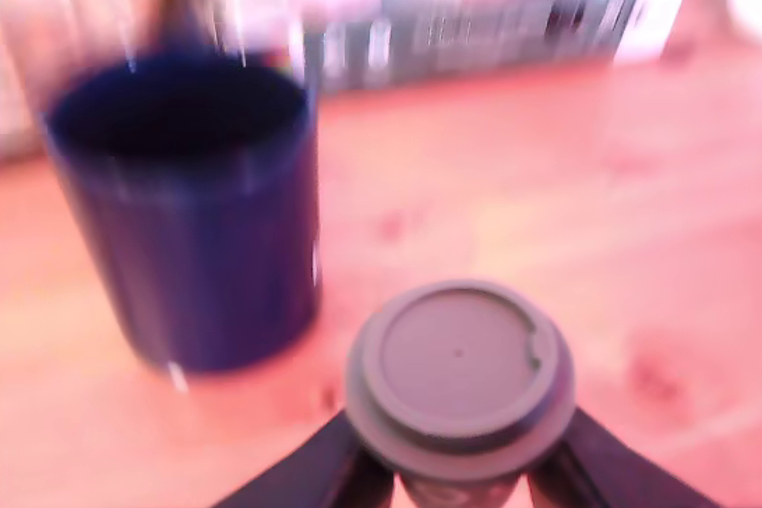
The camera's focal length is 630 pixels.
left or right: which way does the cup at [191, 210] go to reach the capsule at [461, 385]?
Right.

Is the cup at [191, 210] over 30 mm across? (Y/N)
Y.

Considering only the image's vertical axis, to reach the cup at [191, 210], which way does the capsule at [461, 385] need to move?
Up.

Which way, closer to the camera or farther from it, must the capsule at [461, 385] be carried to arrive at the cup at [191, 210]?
Farther.

